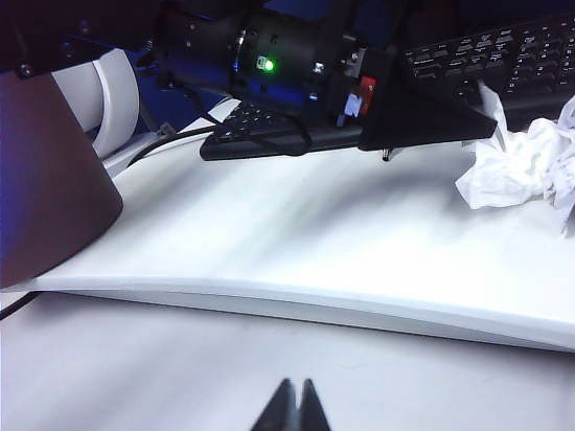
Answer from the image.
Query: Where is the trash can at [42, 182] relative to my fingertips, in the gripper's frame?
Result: Move 269 mm left, 132 mm down and 311 mm forward.
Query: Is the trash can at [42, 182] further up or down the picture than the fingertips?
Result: The trash can at [42, 182] is further up in the picture.
